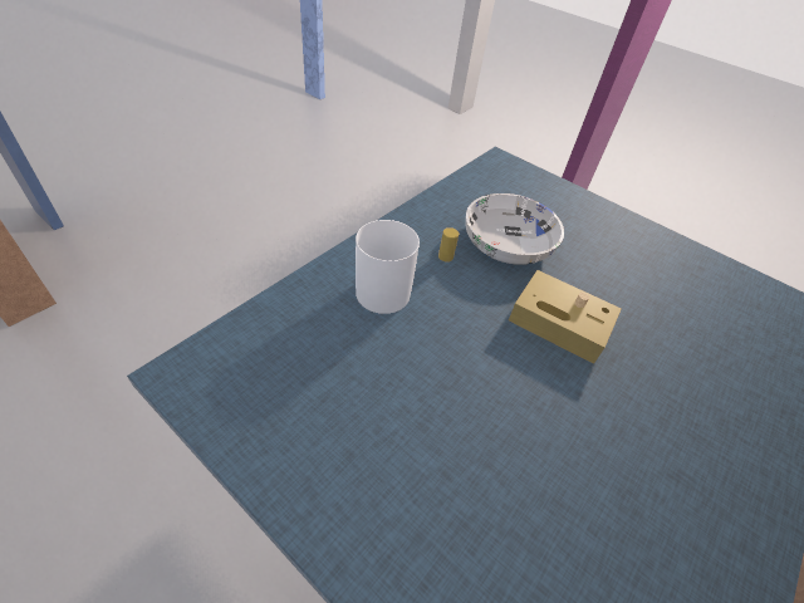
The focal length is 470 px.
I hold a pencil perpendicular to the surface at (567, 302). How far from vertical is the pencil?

0 degrees

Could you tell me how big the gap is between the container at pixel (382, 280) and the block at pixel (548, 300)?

6.4 inches

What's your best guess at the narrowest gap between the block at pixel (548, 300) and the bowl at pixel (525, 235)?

1.1 inches

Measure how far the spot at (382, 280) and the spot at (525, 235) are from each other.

14.1 inches

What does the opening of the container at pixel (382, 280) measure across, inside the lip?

3.6 inches

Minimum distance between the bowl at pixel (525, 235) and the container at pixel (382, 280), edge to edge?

5.6 inches

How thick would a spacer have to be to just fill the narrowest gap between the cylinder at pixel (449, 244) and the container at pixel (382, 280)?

3.5 inches

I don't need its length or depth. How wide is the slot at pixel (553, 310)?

0.8 inches

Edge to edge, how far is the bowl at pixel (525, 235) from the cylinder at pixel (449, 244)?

1.2 inches

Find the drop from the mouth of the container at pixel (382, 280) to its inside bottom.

4.3 inches

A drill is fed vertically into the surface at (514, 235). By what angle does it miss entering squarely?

0 degrees

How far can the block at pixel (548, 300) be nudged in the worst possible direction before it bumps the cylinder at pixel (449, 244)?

5.5 inches

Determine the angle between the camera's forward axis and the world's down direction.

43 degrees

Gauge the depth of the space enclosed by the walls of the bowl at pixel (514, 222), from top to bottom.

1.8 inches

